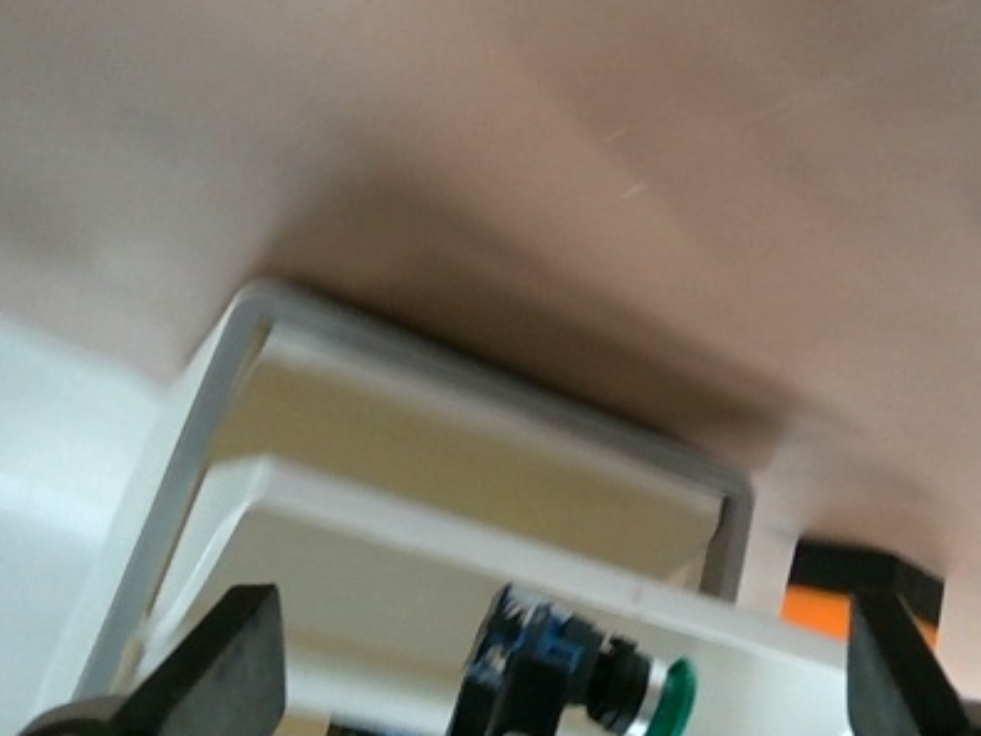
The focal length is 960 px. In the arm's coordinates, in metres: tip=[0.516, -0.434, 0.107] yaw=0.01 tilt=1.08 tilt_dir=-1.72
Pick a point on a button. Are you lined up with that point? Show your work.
Button: pixel (662, 709)
Where the gripper would land, going straight down: (713, 103)
Offset right in the picture ≈ 0.022 m, after correcting for the viewing angle (in raw pixels, the point is left of the landing spot)
Offset up in the picture ≈ -0.169 m
Picture right, in the arm's axes = (cos(yaw), sin(yaw)) = (cos(0.01), sin(0.01)) = (1.000, 0.010)
Picture up, in the arm's axes = (-sin(yaw), cos(yaw)) = (-0.010, 1.000)
Move = offset right × picture right + offset up × picture up = 0.022 × (1.000, 0.010) + (-0.169) × (-0.010, 1.000) = (0.024, -0.169) m
Target = tip + move = (0.516, -0.434) + (0.024, -0.169) = (0.540, -0.603) m
Length of the move = √(0.024² + (-0.169)²) = 0.171 m
Lined up (within 0.02 m)? 0.171 ≥ 0.02, so no
